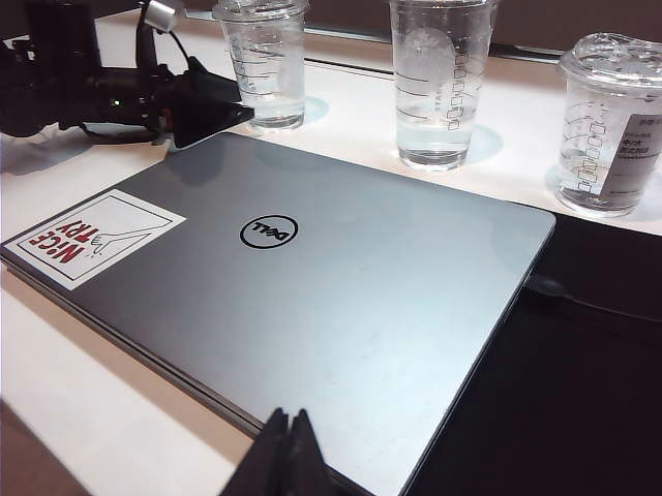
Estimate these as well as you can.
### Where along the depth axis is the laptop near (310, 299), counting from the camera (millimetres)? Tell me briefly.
About 265 mm from the camera.

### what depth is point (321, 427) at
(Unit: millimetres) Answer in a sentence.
The depth is 203 mm.

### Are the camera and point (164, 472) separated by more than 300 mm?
Nope.

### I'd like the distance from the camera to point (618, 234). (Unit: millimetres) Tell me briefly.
Roughly 328 mm from the viewpoint.

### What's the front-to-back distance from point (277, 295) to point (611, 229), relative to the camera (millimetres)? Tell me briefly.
62 mm farther.

